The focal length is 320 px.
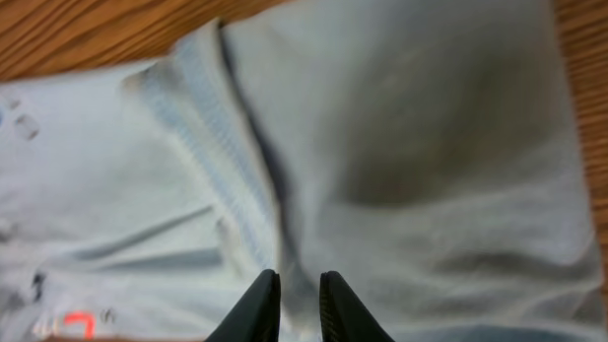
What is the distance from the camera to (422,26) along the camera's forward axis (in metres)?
0.102

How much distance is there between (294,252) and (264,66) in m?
0.084

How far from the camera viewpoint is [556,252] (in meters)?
0.115

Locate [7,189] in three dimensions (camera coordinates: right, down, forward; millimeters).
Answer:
(-215, 14, 226)

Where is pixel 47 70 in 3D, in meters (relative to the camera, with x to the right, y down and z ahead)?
(-0.145, -0.057, 0.177)

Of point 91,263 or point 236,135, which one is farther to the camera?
point 91,263

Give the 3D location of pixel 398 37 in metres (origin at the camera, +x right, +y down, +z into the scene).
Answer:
(0.031, -0.044, 0.106)

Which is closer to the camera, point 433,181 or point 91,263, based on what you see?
point 433,181

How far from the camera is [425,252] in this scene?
130mm

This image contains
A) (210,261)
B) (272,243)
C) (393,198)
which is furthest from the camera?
(210,261)

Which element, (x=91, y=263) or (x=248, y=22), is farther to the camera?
(x=91, y=263)

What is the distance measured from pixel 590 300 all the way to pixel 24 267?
0.359 meters

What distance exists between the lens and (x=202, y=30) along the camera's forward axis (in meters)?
0.126

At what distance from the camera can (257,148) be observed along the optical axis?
0.138 meters

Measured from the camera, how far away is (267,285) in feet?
0.266

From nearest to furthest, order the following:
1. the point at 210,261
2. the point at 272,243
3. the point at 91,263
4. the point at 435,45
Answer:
the point at 435,45, the point at 272,243, the point at 210,261, the point at 91,263

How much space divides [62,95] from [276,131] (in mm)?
132

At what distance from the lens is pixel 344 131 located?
125mm

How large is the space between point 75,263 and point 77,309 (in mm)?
86

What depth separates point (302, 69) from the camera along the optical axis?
121 mm

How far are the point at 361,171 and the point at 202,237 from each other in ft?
0.298

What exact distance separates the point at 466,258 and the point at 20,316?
37.3 centimetres

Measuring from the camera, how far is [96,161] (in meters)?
0.184
